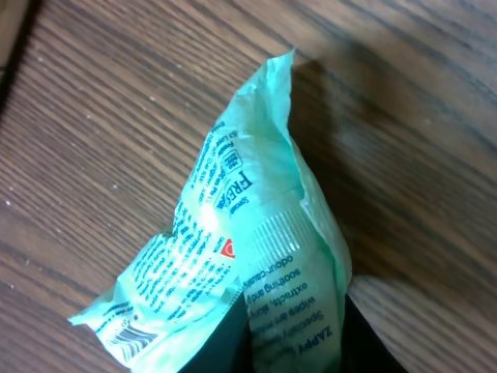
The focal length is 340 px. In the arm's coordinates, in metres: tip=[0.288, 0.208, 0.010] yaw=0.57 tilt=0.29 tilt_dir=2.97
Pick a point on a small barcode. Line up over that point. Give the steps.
Small barcode: at (133, 340)
Spot straight below the gripper: (298, 308)
Offset right in the picture ≈ -0.058 m
Offset up in the picture ≈ -0.021 m
Picture right, in the arm's axes = (cos(yaw), sin(yaw)) = (cos(0.57), sin(0.57)) = (0.842, 0.540)
Picture up, in the arm's axes = (-sin(yaw), cos(yaw)) = (-0.540, 0.842)
Move = offset right × picture right + offset up × picture up = -0.058 × (0.842, 0.540) + (-0.021) × (-0.540, 0.842) = (-0.037, -0.049) m
Target = tip + move = (0.288, 0.208) + (-0.037, -0.049) = (0.251, 0.159) m
Length of the move = √((-0.037)² + (-0.049)²) = 0.061 m
Lined up before moving (within 0.02 m)? 0.061 ≥ 0.02, so no
